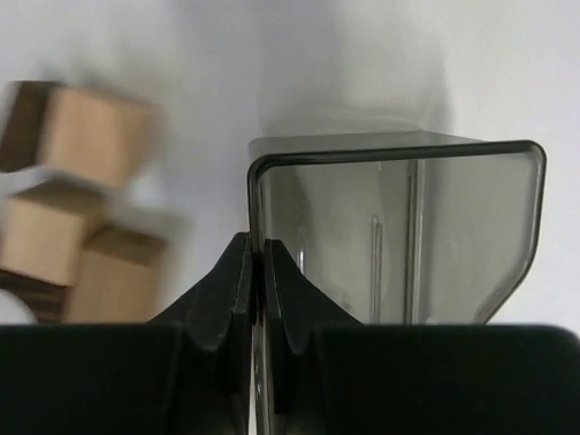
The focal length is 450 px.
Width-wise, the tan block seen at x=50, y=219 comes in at 3.1 cm.
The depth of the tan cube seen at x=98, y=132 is 15.5 cm.
